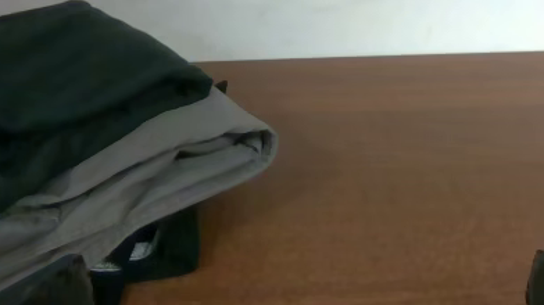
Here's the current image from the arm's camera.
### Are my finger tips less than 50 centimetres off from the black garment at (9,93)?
Yes

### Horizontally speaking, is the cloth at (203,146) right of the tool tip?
No

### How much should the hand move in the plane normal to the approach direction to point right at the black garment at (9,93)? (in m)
0.192 left, 0.038 down

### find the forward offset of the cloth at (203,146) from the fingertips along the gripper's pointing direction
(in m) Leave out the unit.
0.192

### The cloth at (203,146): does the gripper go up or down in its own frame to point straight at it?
down

